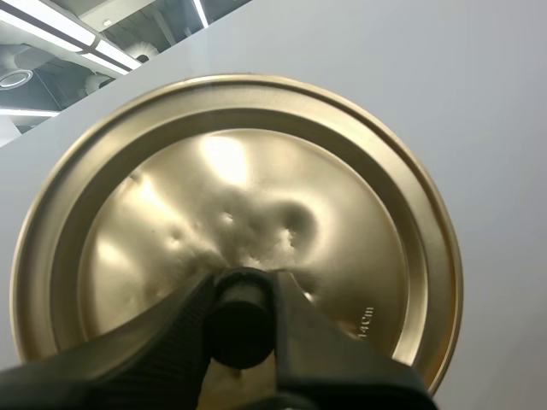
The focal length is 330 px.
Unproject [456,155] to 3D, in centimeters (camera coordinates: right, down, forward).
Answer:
(20.7, -5.7, 38.6)

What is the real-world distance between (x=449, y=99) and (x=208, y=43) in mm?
295

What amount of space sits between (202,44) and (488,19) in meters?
0.34

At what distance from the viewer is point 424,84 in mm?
391

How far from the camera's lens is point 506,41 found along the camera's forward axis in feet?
1.28

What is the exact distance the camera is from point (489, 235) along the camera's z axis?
373mm

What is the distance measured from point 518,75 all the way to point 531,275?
233mm

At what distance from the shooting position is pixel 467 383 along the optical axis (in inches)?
14.49

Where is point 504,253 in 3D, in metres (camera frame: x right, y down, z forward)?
(0.254, 0.056, 0.371)

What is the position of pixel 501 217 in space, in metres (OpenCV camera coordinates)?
(0.252, 0.015, 0.375)

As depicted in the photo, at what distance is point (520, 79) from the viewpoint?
0.39 metres

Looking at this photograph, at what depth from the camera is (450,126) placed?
1.272ft

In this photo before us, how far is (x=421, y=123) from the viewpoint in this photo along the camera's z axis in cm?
38.7

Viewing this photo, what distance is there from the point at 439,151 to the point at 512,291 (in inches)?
6.95

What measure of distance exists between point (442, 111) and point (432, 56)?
0.07 metres

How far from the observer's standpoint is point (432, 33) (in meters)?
0.39

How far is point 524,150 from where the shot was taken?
1.249ft
